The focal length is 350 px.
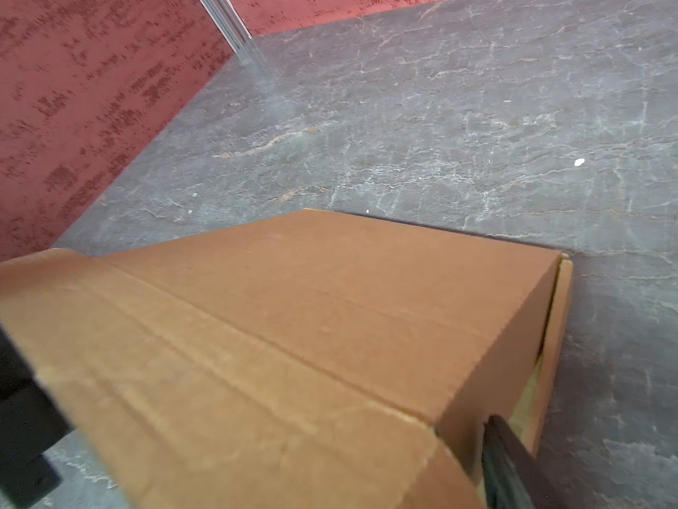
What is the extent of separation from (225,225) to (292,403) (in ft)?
1.144

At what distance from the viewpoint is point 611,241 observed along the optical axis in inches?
7.77

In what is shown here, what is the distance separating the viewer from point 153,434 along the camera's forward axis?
0.078m

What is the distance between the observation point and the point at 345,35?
54.5 cm

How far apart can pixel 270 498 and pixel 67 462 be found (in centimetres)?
35.2

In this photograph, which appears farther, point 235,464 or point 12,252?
point 12,252

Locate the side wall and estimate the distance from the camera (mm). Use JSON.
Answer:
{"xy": [301, 322], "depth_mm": 119}

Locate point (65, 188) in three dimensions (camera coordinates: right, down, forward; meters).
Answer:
(-0.433, -0.103, 0.641)

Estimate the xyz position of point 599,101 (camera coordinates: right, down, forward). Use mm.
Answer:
(211, -116, 253)

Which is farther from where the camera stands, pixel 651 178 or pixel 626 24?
pixel 626 24

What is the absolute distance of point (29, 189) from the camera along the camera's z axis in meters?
0.612

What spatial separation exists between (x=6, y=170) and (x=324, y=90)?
48.2 cm

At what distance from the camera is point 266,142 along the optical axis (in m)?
0.471

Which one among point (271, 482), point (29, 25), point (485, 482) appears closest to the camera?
point (271, 482)

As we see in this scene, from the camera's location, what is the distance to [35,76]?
0.588 metres

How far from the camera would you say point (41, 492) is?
0.161 m

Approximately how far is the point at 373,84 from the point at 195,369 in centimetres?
40.6

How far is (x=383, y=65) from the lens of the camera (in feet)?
1.445
